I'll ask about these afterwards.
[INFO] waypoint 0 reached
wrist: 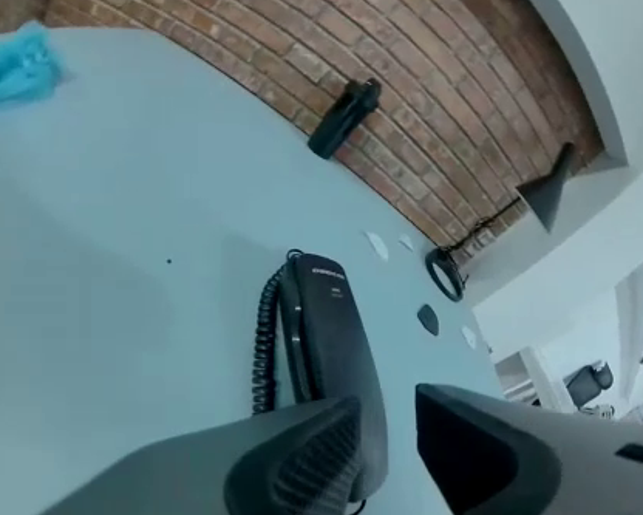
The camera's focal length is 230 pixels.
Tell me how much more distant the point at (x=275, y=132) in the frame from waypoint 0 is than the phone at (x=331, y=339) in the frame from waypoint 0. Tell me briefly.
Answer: Roughly 13 inches.
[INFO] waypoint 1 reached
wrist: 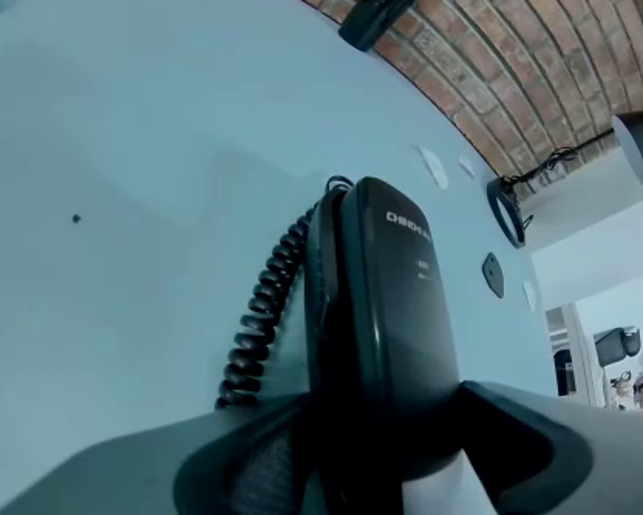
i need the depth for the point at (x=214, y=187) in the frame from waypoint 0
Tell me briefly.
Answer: 11 inches, roughly.
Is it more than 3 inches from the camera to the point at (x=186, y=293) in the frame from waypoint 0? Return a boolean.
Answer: true
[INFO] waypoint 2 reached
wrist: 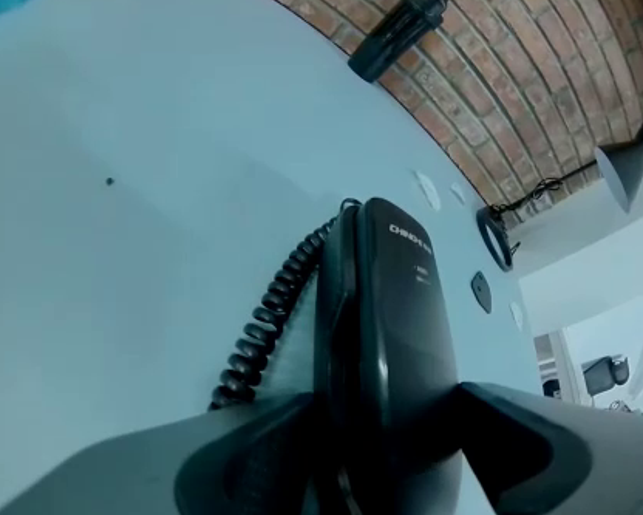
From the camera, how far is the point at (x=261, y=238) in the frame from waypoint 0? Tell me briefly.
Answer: 11 inches from the camera.
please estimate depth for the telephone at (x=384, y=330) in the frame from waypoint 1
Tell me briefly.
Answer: Estimated at 4 inches.
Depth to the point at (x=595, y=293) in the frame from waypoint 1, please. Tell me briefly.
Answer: Looks like 17 inches.
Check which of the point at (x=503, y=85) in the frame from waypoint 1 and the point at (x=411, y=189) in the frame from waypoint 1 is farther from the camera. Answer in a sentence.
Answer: The point at (x=503, y=85) in the frame from waypoint 1 is more distant.
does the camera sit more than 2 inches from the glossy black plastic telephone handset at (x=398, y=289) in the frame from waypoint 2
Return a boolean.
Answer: true
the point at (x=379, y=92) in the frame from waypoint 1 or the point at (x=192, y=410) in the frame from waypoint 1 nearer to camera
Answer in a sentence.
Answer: I'd say the point at (x=192, y=410) in the frame from waypoint 1.
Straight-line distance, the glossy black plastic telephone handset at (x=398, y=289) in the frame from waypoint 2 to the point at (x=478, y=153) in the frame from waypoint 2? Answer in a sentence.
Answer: It comes to 23 inches.
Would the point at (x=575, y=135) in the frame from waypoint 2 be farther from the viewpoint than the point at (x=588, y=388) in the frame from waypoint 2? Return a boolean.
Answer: false
